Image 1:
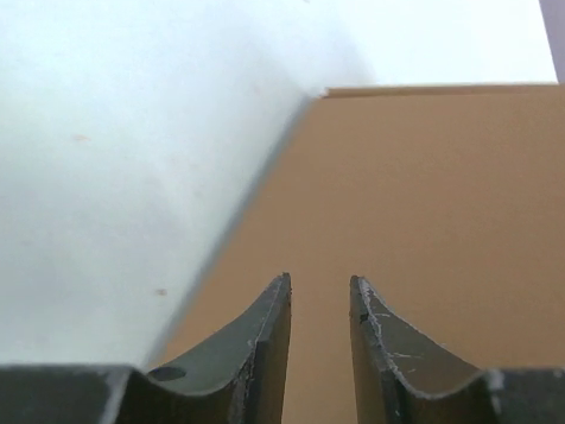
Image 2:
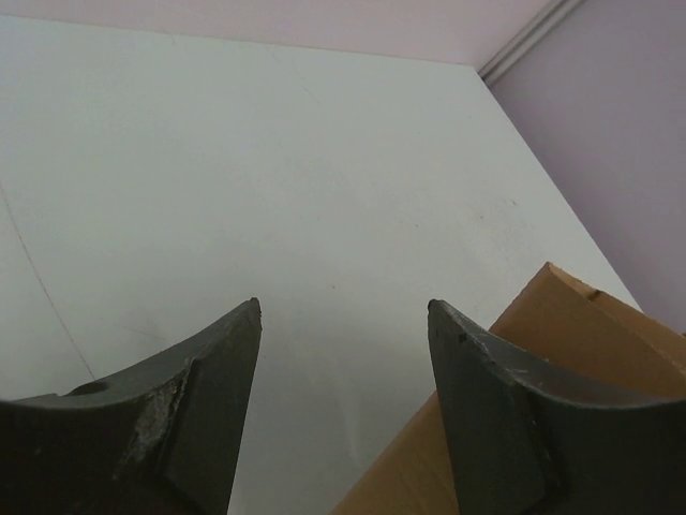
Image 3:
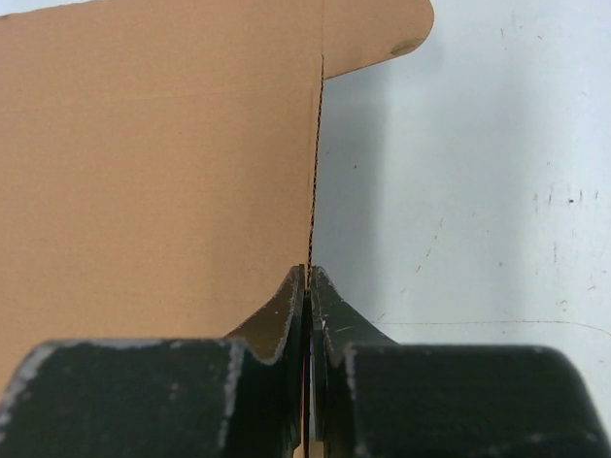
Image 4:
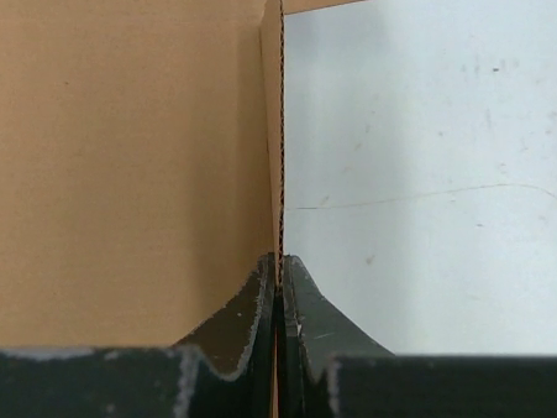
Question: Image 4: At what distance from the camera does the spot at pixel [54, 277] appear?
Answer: 8.0 in.

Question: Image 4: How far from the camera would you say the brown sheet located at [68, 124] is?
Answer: 8.3 in.

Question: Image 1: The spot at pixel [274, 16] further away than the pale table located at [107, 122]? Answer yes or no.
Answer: Yes.

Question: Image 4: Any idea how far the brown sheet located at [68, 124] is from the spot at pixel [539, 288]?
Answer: 9.2 in.

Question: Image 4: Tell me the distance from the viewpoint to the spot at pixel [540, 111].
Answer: 10.3 in.

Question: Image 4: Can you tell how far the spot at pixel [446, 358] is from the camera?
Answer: 1.4 in.

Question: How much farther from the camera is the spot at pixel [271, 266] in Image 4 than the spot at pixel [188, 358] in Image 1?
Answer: 2.0 in.

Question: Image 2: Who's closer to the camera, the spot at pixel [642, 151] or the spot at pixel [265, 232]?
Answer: The spot at pixel [265, 232].

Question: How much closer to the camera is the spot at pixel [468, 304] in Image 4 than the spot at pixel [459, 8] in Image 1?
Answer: 7.0 in.

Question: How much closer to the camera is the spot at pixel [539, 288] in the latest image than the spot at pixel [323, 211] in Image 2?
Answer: 3.5 in.

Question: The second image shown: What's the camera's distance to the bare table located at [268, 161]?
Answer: 12.7 in.

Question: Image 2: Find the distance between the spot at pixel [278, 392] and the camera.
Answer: 9.5 in.

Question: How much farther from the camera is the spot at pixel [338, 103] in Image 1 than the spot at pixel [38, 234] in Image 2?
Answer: 3.5 in.

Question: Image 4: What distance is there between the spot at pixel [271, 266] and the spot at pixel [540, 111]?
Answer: 8.0 in.

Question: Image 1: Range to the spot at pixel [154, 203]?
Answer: 9.9 in.

